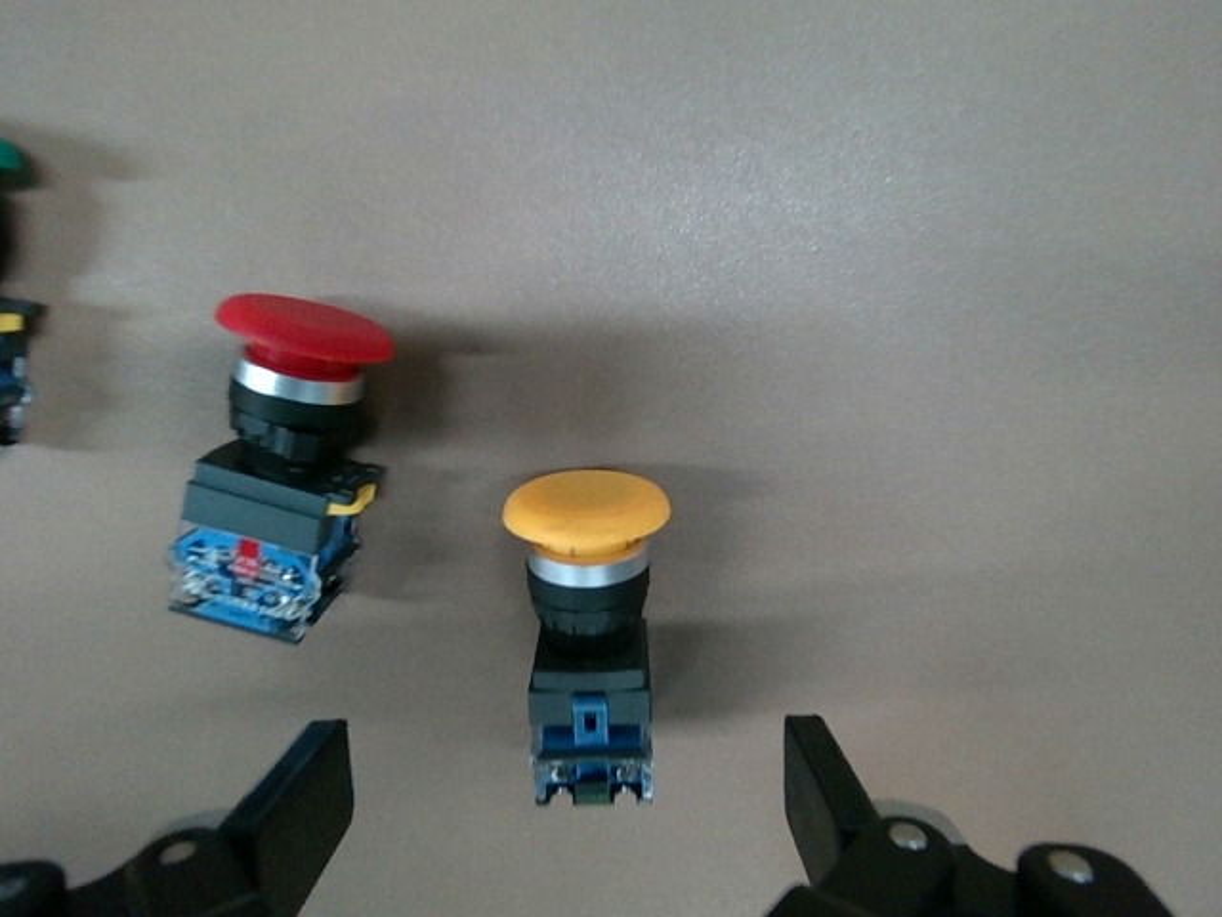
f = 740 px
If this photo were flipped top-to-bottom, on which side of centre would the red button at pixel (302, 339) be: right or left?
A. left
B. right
A. left
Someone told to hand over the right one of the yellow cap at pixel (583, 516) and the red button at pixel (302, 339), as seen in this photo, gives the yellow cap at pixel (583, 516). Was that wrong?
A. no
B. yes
A. no
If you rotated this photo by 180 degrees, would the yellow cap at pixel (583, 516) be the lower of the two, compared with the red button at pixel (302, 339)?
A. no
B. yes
A. no
